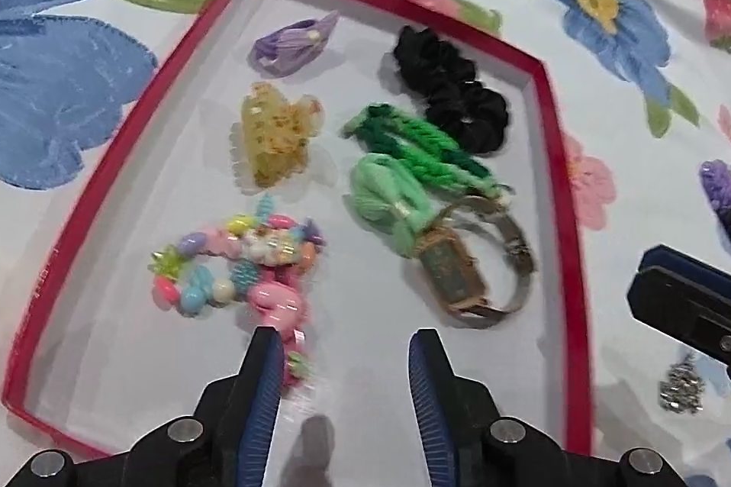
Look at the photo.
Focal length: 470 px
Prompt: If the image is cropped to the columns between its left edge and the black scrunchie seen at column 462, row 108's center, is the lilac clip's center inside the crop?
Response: yes

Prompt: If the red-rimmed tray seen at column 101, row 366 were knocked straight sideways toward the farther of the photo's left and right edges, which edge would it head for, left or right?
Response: right

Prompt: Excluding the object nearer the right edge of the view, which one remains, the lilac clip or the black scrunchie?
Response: the lilac clip

